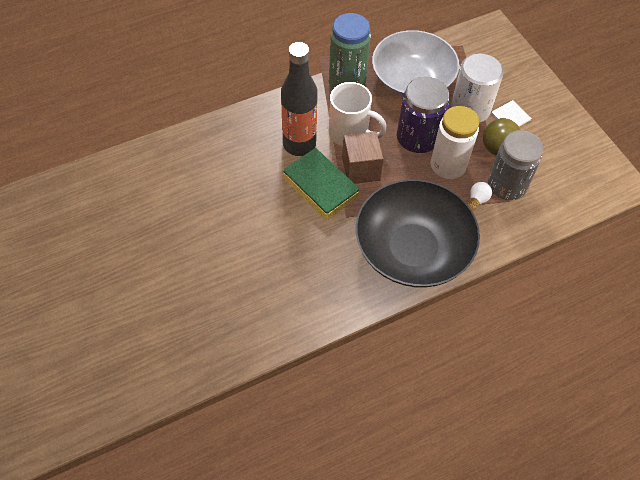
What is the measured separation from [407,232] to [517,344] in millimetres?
1045

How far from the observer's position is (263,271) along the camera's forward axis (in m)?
1.209

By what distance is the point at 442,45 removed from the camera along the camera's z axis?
1.418 meters

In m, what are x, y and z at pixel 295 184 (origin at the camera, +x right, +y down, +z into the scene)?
(-0.042, -0.094, 1.271)

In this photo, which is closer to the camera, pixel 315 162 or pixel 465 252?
pixel 465 252

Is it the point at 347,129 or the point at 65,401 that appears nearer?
the point at 65,401

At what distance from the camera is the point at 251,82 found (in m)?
2.630

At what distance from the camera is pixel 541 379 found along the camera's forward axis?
6.884 ft

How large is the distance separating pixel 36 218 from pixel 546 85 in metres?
0.955

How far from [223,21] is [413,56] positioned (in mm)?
1512

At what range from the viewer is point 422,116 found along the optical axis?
124.4 centimetres

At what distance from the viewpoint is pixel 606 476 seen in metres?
1.967

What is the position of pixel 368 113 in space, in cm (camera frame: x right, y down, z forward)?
(8.3, -21.6, 127.8)

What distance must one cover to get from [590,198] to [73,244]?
87.7 cm

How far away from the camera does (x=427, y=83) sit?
1.256m

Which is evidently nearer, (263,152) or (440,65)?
(263,152)

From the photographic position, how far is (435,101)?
1.236 m
